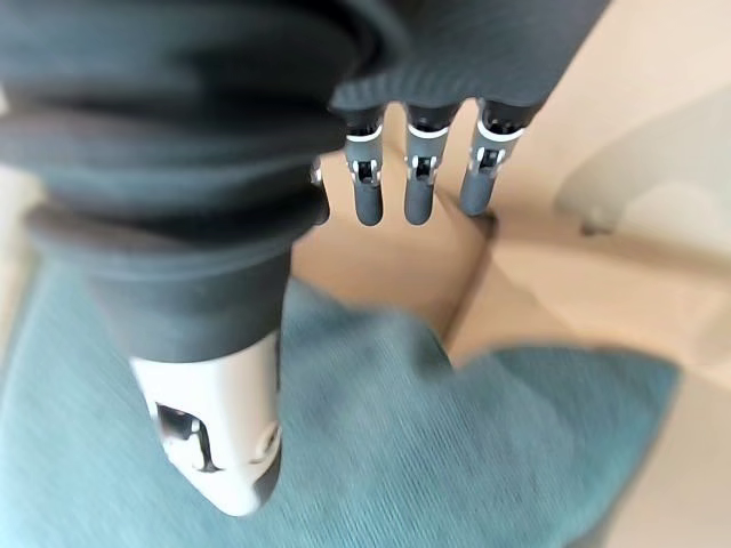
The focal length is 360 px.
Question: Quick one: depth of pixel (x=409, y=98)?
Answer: 8.1 cm.

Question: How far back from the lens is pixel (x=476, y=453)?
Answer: The depth is 16.5 cm.

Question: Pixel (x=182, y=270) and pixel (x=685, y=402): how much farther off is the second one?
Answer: By about 14.0 cm.

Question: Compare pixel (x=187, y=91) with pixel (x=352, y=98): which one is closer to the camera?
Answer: Should be pixel (x=187, y=91).

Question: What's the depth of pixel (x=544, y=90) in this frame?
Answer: Somewhere near 8.0 cm.

